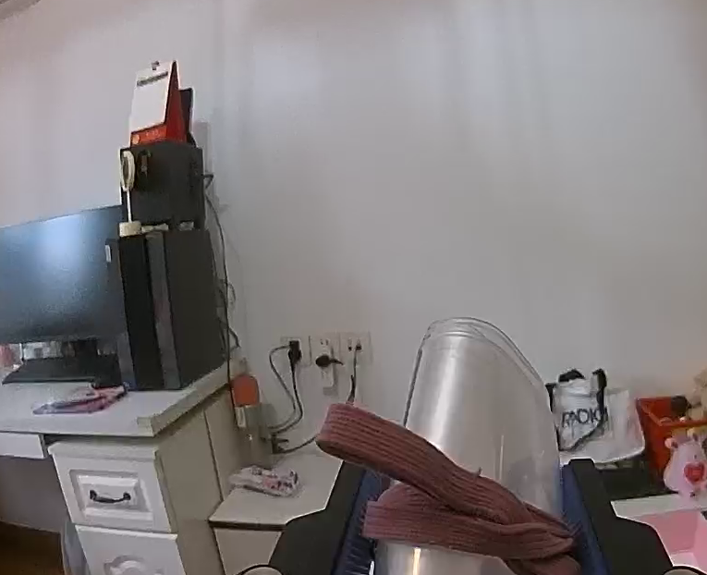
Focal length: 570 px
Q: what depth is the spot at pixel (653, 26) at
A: 1.51 metres
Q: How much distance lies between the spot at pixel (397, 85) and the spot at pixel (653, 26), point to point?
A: 0.83 metres
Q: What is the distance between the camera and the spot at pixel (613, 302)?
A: 1.63 metres
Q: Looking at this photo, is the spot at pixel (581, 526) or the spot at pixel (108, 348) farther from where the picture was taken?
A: the spot at pixel (108, 348)
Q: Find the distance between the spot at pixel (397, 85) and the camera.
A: 1.68 metres
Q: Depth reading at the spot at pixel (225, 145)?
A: 1.80 metres
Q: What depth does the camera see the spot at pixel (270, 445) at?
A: 1.76 metres
